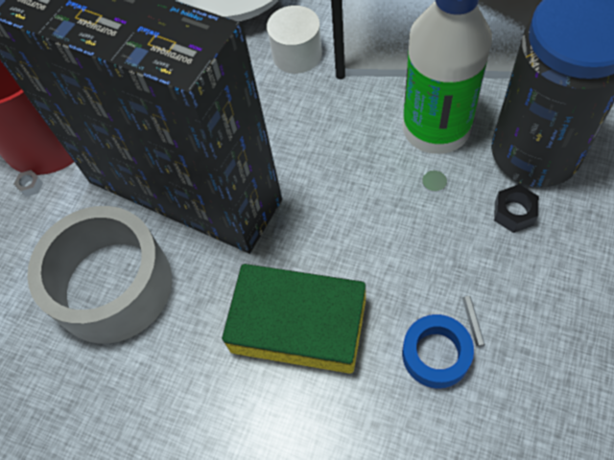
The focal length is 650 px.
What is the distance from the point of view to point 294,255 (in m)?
0.534

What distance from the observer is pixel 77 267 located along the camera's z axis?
545 millimetres

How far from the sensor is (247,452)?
1.528 ft

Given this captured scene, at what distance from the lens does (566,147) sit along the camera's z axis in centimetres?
48.6

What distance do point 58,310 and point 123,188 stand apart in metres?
0.121

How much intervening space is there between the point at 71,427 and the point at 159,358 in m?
0.079

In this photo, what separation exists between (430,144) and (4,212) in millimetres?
375

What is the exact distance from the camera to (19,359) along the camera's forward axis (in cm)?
51.2

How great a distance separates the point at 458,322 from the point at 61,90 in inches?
12.57

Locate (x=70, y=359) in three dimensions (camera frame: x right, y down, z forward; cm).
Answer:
(-18.3, 10.0, 50.9)

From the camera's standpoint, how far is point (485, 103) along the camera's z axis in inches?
23.16

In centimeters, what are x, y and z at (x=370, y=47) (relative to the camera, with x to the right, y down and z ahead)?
(6.0, -17.3, 61.6)

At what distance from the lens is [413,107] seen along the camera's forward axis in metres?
0.530

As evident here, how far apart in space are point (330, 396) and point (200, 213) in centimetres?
17.0

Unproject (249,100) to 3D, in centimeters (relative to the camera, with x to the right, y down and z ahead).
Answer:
(-3.7, -8.4, 42.5)

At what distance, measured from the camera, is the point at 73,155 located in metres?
0.539

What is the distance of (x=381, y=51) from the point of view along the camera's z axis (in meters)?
0.613

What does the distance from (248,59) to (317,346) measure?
20.2 centimetres
